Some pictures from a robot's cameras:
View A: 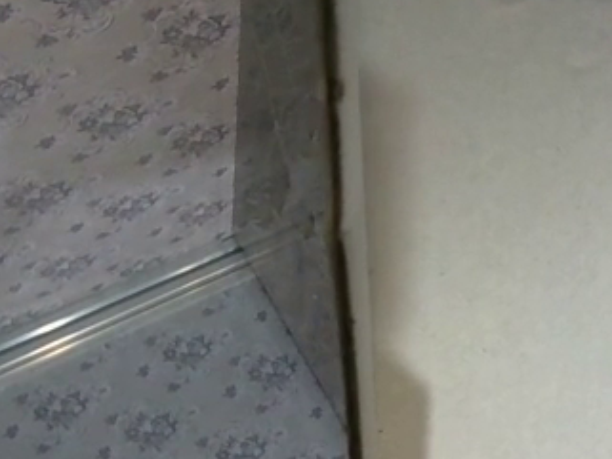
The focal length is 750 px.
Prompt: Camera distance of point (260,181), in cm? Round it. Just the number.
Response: 62

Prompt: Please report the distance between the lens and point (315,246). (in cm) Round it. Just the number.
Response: 56

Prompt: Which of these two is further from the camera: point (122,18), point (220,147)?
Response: point (220,147)

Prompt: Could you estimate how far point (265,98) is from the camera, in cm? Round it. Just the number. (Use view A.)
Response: 54

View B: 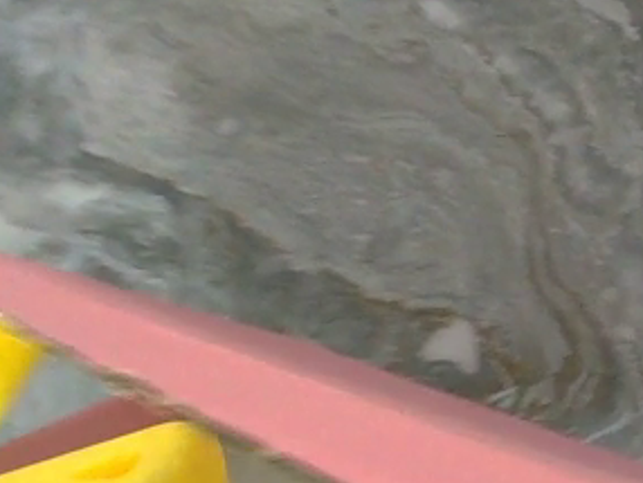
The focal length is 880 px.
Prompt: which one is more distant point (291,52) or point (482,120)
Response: point (291,52)

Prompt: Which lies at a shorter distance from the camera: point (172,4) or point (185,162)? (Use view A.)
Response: point (172,4)

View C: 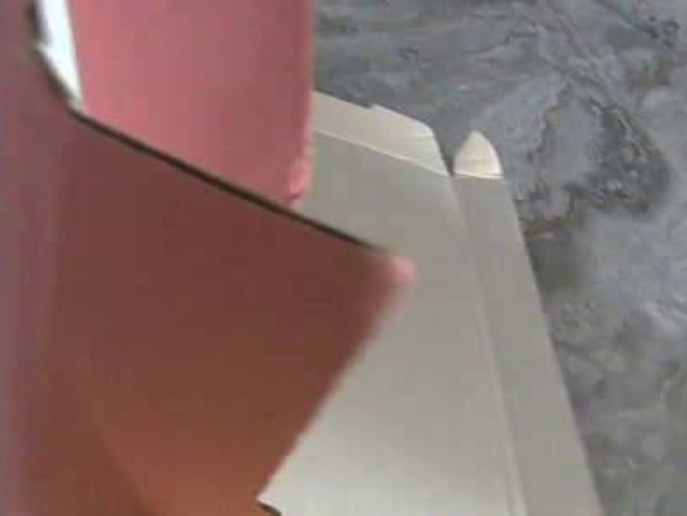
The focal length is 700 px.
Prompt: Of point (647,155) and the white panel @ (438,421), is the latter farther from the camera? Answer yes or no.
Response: No.

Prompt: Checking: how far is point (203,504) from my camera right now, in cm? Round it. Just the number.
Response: 8

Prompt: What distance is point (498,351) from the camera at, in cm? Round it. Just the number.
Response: 27

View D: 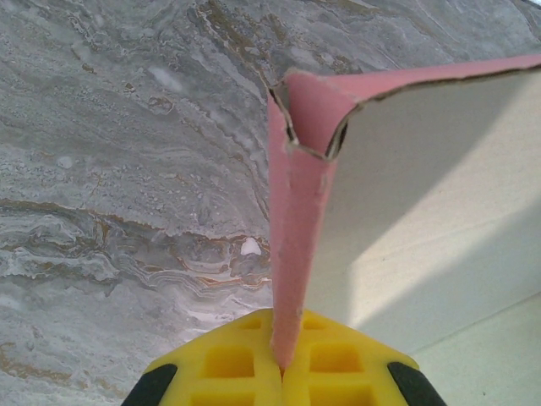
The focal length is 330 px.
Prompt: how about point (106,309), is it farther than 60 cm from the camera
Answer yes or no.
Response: No.

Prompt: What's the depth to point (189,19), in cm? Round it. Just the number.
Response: 32

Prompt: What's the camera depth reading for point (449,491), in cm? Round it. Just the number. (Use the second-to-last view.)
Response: 22

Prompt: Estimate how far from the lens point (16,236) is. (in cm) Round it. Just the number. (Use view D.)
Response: 26

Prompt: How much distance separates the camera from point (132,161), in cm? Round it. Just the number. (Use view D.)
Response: 29

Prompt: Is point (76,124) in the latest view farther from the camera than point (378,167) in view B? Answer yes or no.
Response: No.

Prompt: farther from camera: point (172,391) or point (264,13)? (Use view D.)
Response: point (264,13)

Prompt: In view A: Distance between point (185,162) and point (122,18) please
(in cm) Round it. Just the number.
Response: 17

